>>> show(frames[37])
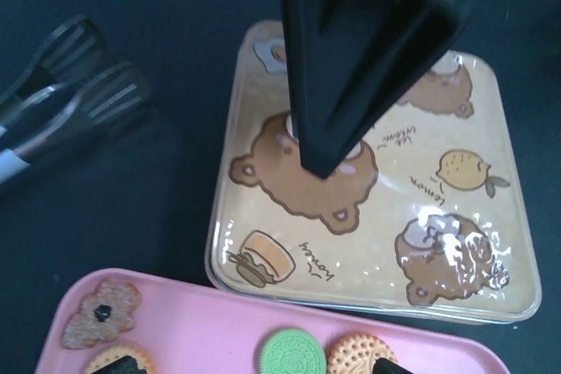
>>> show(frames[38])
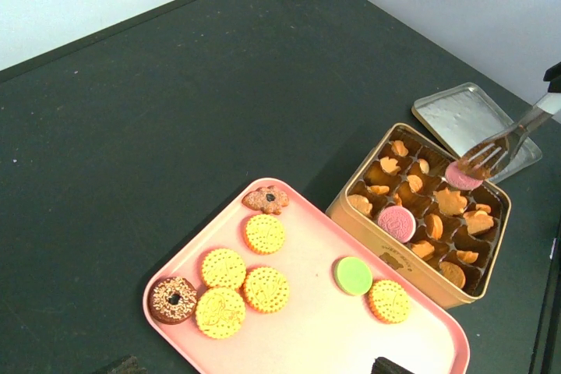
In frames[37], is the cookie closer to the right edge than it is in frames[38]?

no

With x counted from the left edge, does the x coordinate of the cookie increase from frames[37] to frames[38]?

yes

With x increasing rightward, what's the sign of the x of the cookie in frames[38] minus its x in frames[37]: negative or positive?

positive

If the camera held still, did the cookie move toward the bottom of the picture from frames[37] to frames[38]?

no

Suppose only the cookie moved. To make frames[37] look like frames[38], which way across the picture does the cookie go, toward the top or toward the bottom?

toward the top

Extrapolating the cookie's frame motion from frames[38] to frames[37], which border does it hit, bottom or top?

bottom

